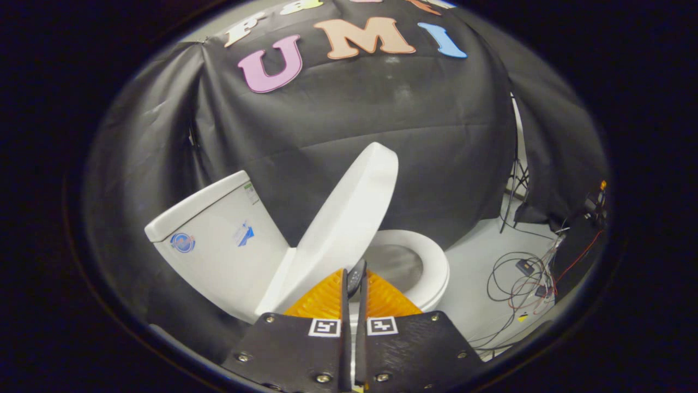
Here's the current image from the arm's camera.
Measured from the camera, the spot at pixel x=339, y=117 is 61.4cm away.
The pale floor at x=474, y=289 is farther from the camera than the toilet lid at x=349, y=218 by 35.4cm.
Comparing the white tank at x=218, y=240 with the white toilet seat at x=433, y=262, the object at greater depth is the white toilet seat.
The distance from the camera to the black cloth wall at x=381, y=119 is 60.2cm.
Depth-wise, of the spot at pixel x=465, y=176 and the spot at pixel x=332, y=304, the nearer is the spot at pixel x=332, y=304.
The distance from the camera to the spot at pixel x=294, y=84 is 55.4cm.
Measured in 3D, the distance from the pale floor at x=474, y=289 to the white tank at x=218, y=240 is 82.9cm.
